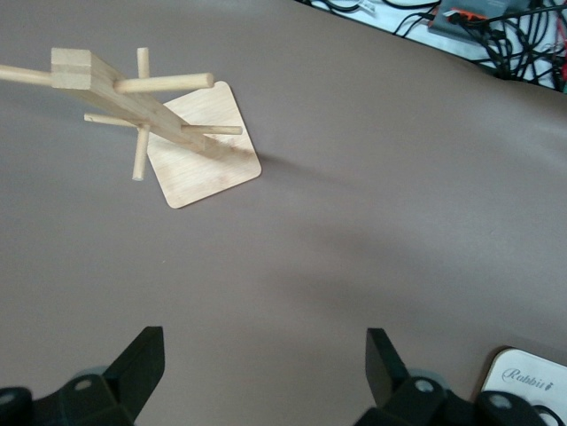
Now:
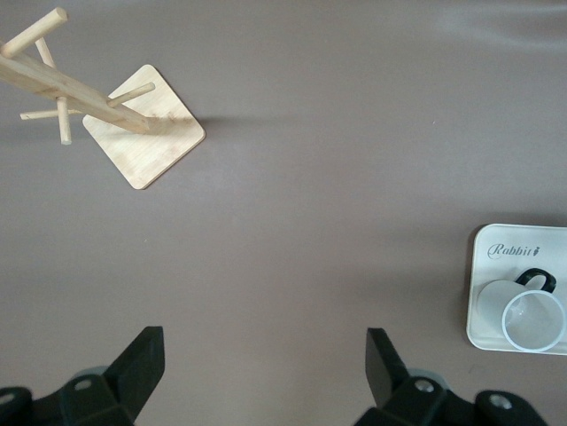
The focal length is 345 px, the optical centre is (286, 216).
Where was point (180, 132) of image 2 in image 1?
[236, 163]
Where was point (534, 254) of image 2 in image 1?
[546, 389]
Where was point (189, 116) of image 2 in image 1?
[250, 150]
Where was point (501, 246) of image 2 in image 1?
[517, 372]
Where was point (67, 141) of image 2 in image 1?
[139, 178]
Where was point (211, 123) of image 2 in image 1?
[270, 163]
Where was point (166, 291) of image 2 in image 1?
[170, 320]
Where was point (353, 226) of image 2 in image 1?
[380, 310]
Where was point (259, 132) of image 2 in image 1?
[316, 188]
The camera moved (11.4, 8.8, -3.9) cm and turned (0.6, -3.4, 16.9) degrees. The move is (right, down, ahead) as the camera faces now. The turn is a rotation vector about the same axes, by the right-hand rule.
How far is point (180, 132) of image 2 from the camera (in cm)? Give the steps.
Same point in image 1: (236, 163)
Lens distortion: small
Without the rotation = (236, 163) rotated by (-0.6, 3.4, -16.9) degrees = (244, 181)
Disparity in x = 244 - 180 = 64 px
Pixels from centre = 244 - 286 = -42 px
Depth = (focal length * move right - pixels from centre * move ahead) / disparity = (345 * 11.4 - (-42) * (-3.9)) / 64 = (3933 - 163.8) / 64 = 3769.2 / 64 = 58.9 cm
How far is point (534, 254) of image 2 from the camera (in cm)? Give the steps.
Same point in image 1: (546, 389)
Lens distortion: small
Without the rotation = (546, 389) rotated by (-0.6, 3.4, -16.9) degrees = (624, 312)
Disparity in x = 624 - 534 = 90 px
Pixels from centre = 624 - 286 = 338 px
Depth = (focal length * move right - pixels from centre * move ahead) / disparity = (345 * 11.4 - 338 * (-3.9)) / 90 = (3933 - (-1318.2)) / 90 = 5251.2 / 90 = 58.3 cm
